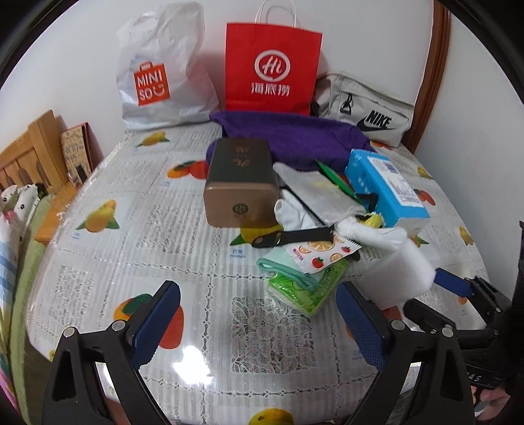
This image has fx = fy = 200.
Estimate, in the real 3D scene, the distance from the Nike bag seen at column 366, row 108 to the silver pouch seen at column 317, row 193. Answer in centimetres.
41.5 cm
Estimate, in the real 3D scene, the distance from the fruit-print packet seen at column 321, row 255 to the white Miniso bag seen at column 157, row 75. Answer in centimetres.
45.5 cm
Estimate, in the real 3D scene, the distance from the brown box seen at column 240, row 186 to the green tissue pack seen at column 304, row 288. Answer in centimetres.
11.9 cm
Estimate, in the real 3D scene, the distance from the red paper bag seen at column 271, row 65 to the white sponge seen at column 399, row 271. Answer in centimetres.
48.8 cm
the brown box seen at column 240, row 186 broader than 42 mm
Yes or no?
yes
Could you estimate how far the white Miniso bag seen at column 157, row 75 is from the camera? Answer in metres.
0.293 m
